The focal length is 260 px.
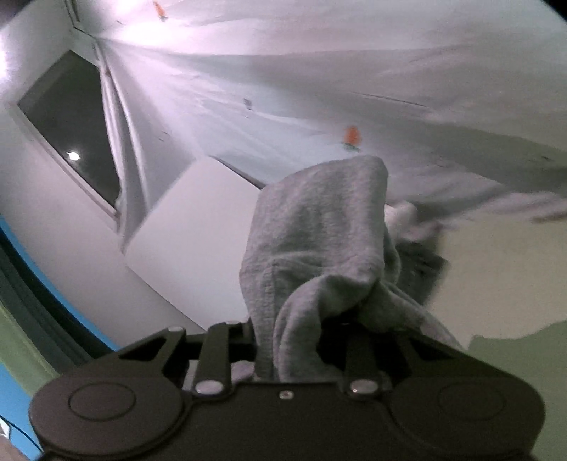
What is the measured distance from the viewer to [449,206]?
0.481 meters

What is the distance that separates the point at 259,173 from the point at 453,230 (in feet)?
1.759

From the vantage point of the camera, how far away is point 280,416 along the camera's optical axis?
1.86 inches

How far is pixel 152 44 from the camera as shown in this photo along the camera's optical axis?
1.649ft

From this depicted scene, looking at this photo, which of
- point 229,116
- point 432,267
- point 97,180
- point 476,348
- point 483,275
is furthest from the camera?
point 97,180

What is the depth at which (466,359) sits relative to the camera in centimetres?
6.0

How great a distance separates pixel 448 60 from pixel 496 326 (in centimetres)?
34.2

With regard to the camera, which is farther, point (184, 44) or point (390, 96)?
point (184, 44)

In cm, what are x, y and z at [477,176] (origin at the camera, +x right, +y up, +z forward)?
(34.1, 13.0, 38.4)

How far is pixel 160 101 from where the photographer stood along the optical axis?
0.687 metres

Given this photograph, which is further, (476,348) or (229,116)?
(229,116)

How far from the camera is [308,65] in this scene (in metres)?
0.372

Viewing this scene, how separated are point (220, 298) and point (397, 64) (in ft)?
2.183

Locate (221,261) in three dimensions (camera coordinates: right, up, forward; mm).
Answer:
(-190, -37, 711)

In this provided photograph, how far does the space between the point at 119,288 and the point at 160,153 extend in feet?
1.519

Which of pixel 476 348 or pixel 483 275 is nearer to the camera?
pixel 476 348

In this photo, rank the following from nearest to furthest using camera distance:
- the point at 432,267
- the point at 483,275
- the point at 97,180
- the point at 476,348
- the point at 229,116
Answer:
1. the point at 476,348
2. the point at 483,275
3. the point at 432,267
4. the point at 229,116
5. the point at 97,180

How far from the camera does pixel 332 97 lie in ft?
1.404

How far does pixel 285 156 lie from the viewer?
0.657 metres

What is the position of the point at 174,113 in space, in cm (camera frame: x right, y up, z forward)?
(-36.9, 42.7, 70.9)

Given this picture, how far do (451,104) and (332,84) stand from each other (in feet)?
0.668

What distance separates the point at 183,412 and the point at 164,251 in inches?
28.73

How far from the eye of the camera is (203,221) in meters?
0.715
